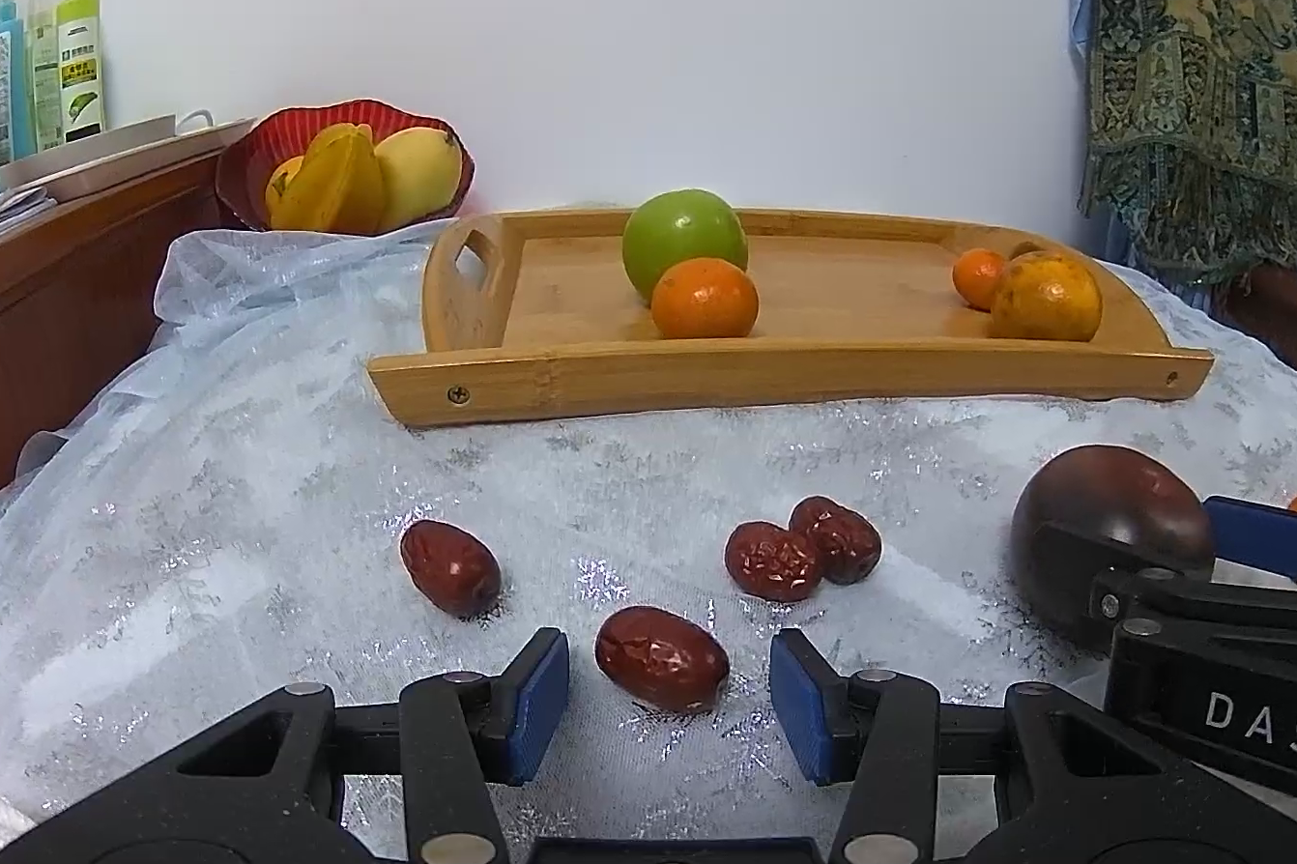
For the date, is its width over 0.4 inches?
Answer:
yes
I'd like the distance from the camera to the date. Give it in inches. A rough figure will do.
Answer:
6 inches
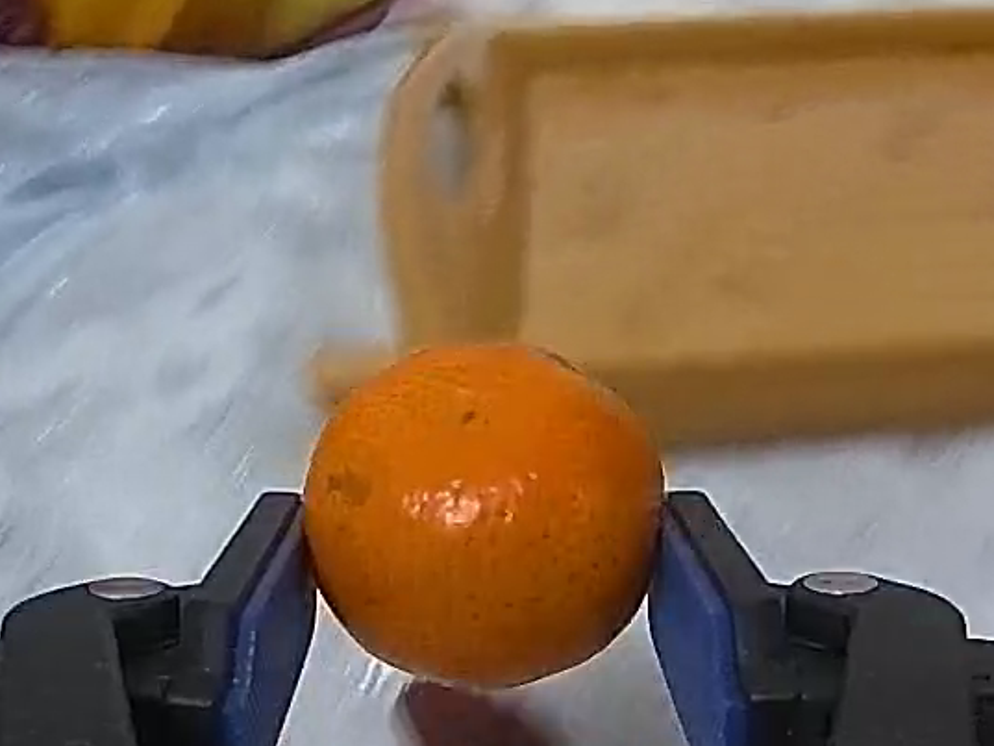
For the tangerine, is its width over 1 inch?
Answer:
yes
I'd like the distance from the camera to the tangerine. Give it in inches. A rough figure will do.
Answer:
5 inches
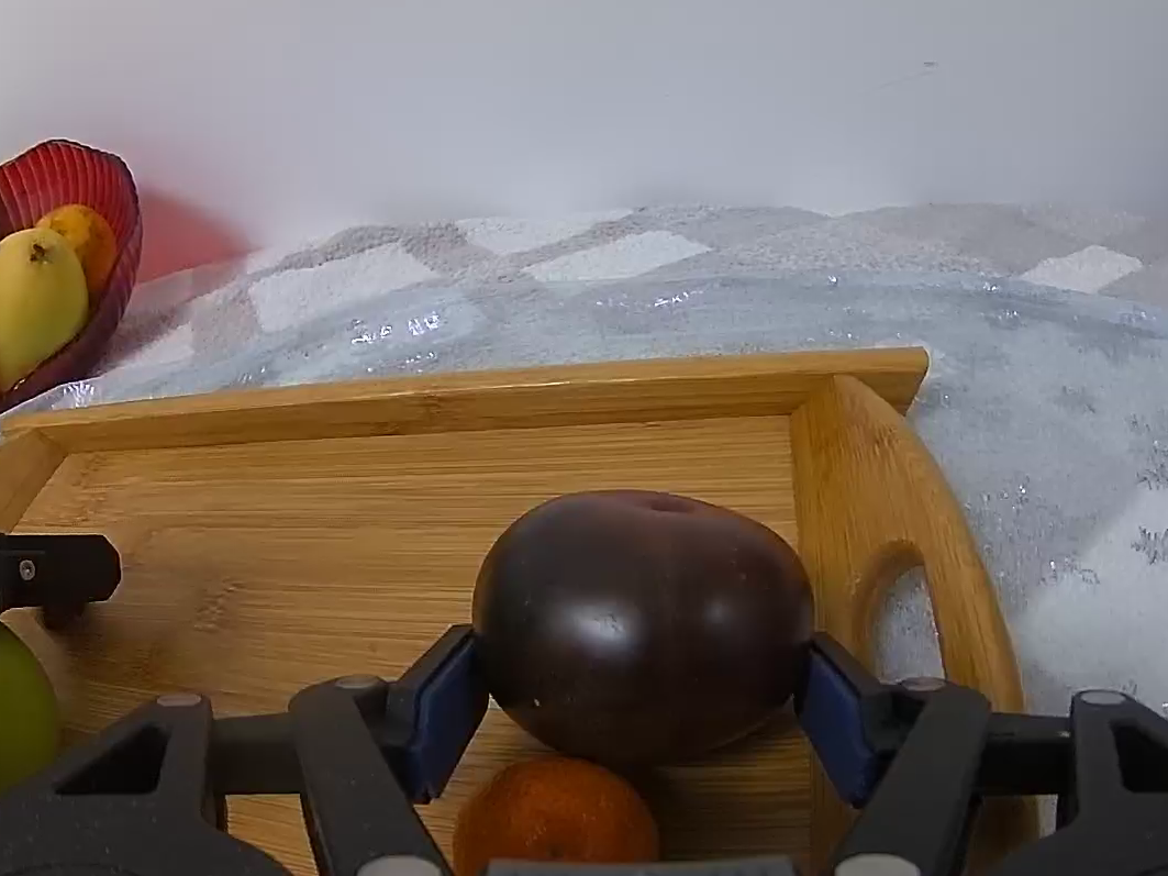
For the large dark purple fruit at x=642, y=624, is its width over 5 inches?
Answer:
no
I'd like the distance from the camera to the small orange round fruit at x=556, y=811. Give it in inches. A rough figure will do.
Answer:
5 inches
